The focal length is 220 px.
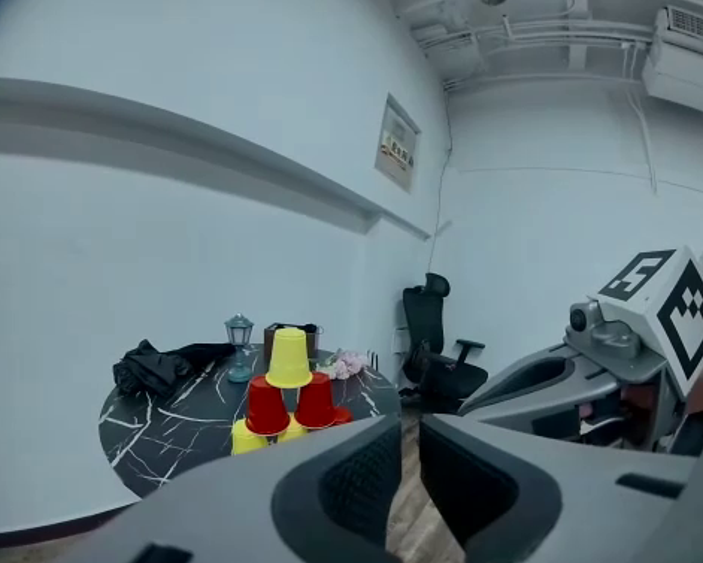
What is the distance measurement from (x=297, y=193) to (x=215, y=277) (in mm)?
541

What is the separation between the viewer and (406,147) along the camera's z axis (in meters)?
1.49

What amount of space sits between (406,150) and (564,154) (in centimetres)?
127.6

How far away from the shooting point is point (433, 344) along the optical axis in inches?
63.23

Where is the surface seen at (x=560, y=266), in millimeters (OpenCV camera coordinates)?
(1464, -149, 1174)

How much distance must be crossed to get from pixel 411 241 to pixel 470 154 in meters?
1.01

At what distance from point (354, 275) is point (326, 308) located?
0.958 feet

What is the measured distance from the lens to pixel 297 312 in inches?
46.47

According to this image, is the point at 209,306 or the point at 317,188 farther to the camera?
the point at 317,188

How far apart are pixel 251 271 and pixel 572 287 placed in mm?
1966

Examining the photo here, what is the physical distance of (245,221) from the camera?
94.8 centimetres

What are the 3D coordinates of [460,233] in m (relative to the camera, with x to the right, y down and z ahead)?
(0.886, -0.418, 1.711)

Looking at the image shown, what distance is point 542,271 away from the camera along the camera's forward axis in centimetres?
126.1

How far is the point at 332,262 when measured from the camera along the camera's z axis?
4.309 ft

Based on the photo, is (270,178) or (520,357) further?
(520,357)

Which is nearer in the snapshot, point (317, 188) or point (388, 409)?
point (388, 409)

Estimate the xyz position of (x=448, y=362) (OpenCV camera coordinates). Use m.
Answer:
(0.562, 0.478, 1.184)

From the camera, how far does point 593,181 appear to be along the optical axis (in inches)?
39.86

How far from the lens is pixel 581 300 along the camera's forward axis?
1050 mm

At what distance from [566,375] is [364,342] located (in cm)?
140.6

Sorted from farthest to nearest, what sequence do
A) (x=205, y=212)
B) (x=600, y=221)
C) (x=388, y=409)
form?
1. (x=600, y=221)
2. (x=205, y=212)
3. (x=388, y=409)

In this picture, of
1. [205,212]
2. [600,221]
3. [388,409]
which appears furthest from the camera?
[600,221]

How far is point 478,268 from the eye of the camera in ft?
5.22
